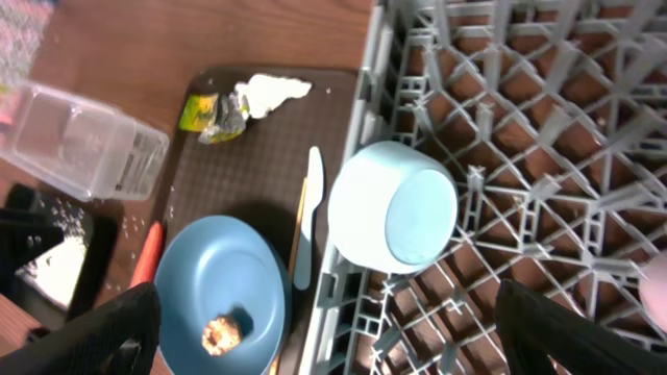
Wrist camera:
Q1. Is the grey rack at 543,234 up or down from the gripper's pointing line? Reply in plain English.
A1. Move the gripper down.

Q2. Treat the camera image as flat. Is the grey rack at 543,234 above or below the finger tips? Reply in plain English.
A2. In the camera image, the grey rack at 543,234 is above the finger tips.

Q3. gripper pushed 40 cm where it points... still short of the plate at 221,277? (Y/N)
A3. N

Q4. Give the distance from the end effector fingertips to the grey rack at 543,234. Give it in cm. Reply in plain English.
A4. 29.2 cm in a straight line.

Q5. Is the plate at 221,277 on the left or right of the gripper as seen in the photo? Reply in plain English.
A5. The plate at 221,277? left.

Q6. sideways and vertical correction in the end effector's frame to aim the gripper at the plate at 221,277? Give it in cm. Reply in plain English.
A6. You'd move 14.5 cm to the left and 22.2 cm down.

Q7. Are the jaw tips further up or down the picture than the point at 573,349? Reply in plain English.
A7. In the picture, the jaw tips appear further up.

